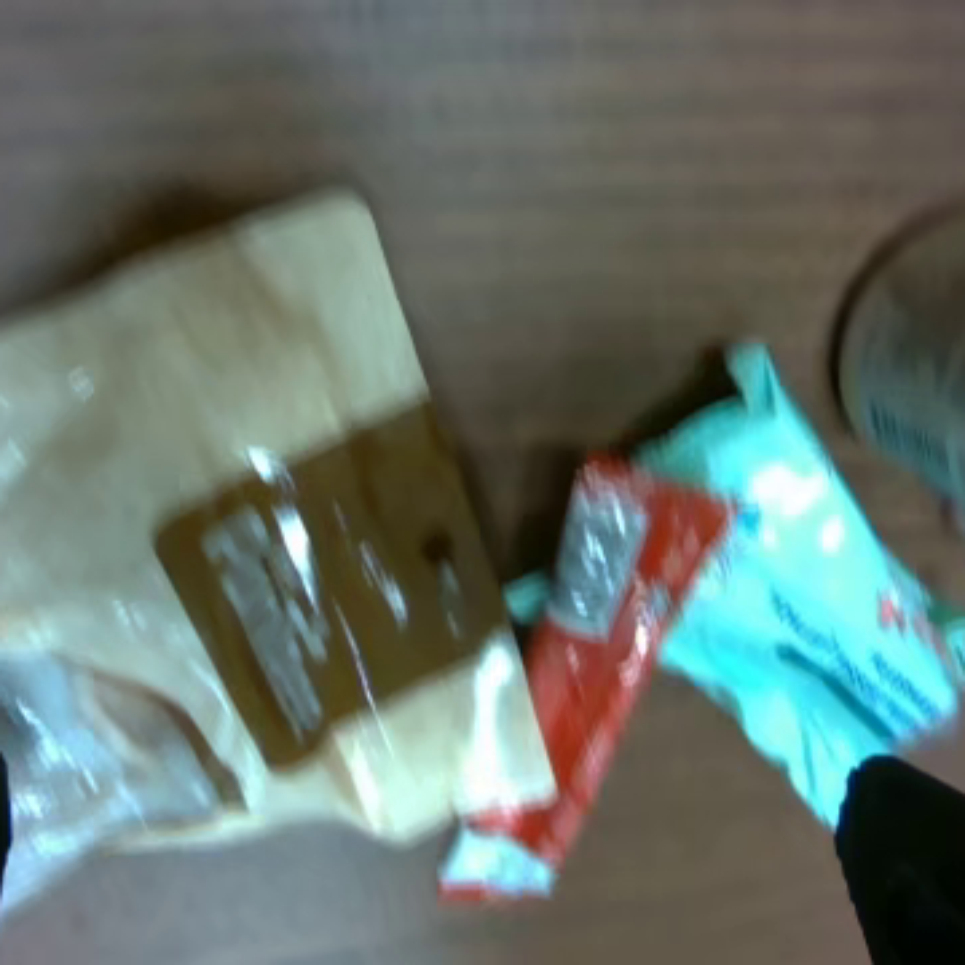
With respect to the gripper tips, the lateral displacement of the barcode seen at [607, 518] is 37 mm right.
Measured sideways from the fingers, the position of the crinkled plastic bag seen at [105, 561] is 65 mm left.
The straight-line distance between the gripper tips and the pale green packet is 139 mm.
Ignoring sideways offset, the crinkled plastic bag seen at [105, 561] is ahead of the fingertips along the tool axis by 80 mm.
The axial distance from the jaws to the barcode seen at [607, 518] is 92 mm.
